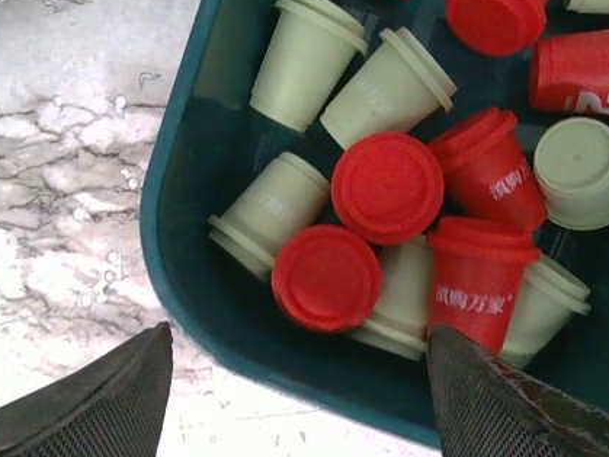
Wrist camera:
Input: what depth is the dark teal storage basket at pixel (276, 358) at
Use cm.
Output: 18.0 cm
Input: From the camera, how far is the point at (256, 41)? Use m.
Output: 0.209 m
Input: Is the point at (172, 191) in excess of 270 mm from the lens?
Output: No
